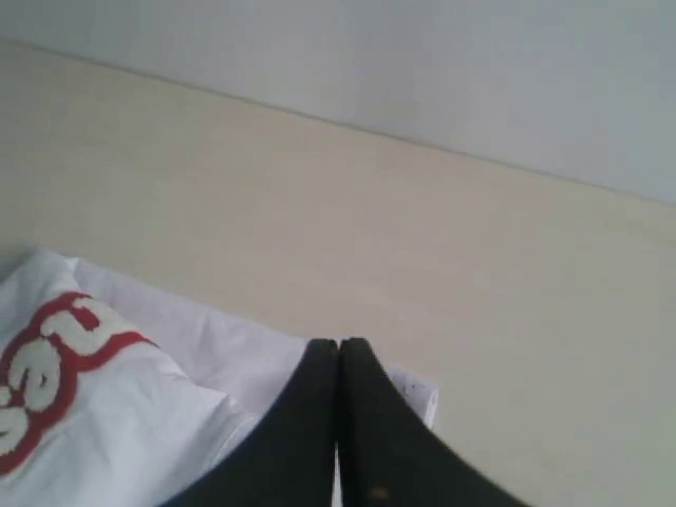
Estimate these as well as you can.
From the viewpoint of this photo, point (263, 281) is 16 inches away.
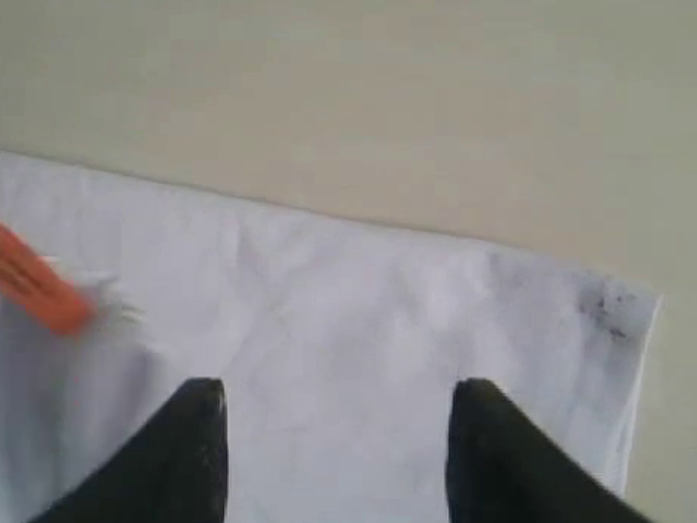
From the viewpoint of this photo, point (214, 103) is 13 inches away.
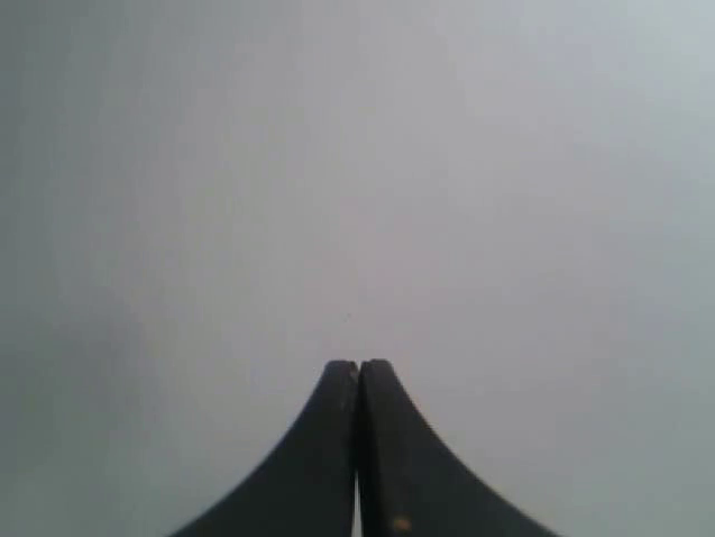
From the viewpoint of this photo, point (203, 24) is 19 inches away.
